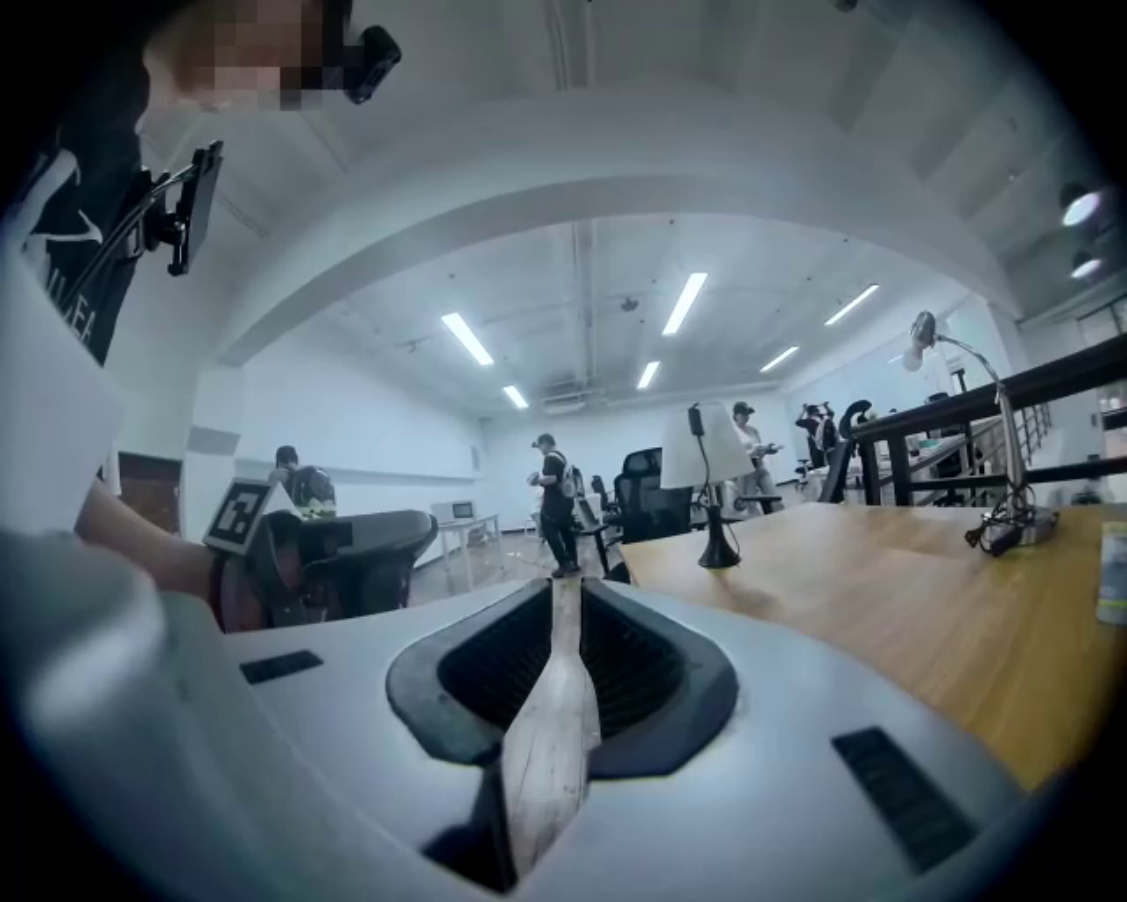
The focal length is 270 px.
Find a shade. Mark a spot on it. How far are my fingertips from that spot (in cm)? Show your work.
Where the fingertips would meet: pixel (548, 575), depth ~ 10.7 cm
Shade: pixel (682, 462), depth ~ 54.0 cm
Ahead = object depth - fingertip depth = 54.0 - 10.7 = 43.3 cm
Right of the fingertips ~ 25.8 cm
Down from the fingertips ~ -2.8 cm
Distance = sqrt(ahead**2 + right**2 + down**2) = sqrt(43.3**2 + 25.8**2 + (-2.8)**2) = 50.5 cm
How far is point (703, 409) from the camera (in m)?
0.523
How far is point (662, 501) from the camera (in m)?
1.586
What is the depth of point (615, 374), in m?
6.004
